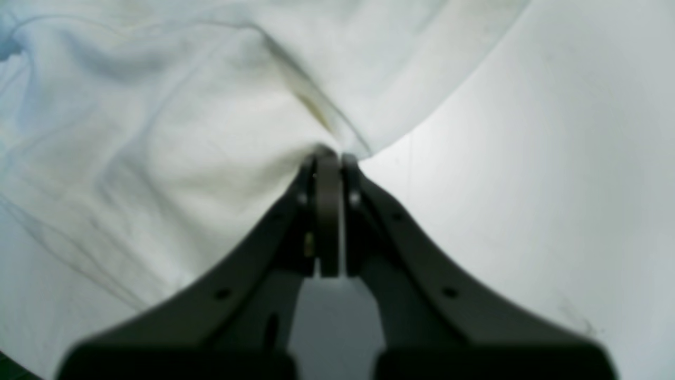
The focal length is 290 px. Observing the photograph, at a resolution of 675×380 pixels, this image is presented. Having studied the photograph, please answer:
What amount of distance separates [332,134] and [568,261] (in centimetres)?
11.5

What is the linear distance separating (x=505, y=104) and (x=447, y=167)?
36mm

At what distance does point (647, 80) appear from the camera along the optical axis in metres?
0.116

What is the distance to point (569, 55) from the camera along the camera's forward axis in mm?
119

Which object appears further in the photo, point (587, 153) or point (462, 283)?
point (587, 153)

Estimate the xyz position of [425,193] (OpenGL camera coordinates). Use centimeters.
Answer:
(3.8, -0.2, -12.6)

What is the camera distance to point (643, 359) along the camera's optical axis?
12.3cm

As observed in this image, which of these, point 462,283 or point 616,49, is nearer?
point 462,283

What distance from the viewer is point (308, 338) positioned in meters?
0.132

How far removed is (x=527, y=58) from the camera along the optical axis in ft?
0.394

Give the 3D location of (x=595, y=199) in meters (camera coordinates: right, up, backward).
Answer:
(0.109, -0.004, -0.121)

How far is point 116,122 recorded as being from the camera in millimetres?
123

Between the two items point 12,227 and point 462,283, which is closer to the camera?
point 462,283

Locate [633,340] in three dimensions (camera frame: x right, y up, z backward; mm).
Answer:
(129, -65, -124)

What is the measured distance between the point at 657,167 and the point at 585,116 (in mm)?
36

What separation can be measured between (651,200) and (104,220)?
0.231 meters

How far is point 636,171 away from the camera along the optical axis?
0.119 meters

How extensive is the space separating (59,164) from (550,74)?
0.212 meters

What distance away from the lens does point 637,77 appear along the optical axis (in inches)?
4.60

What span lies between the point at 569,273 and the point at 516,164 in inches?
2.08

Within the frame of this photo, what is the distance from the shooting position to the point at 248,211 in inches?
4.94
